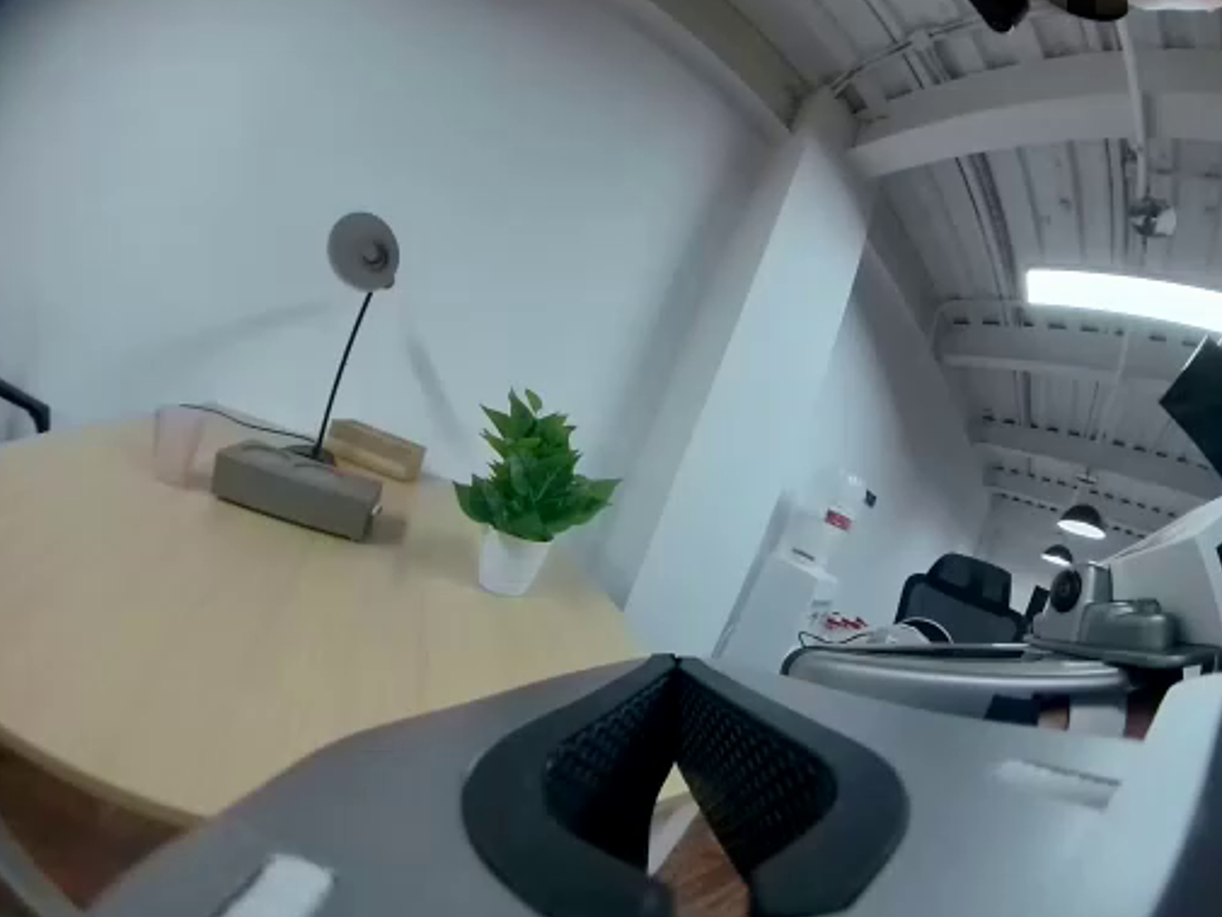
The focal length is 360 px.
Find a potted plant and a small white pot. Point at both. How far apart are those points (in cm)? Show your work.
Potted plant: at (535, 494), depth ≈ 47.4 cm
Small white pot: at (509, 562), depth ≈ 47.4 cm
Offset across the image ≈ 10.2 cm
Depth offset = 47.4 - 47.4 = 0.0 cm
Distance = sqrt(offset across the image^2 + depth offset^2) = sqrt(10.2^2 + 0.0^2) = 10.2 cm
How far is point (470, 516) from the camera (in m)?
0.451
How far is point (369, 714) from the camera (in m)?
0.208
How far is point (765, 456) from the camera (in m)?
1.290
